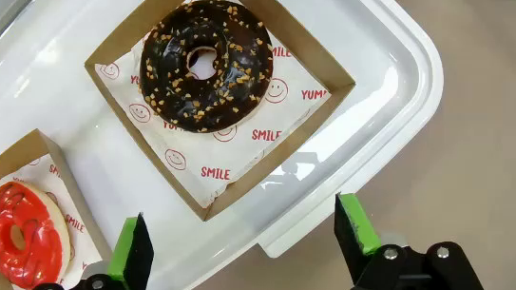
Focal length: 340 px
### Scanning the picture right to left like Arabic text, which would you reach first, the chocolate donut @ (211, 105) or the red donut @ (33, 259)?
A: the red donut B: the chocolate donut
B

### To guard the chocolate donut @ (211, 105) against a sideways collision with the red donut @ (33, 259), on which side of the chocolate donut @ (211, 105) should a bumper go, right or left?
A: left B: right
A

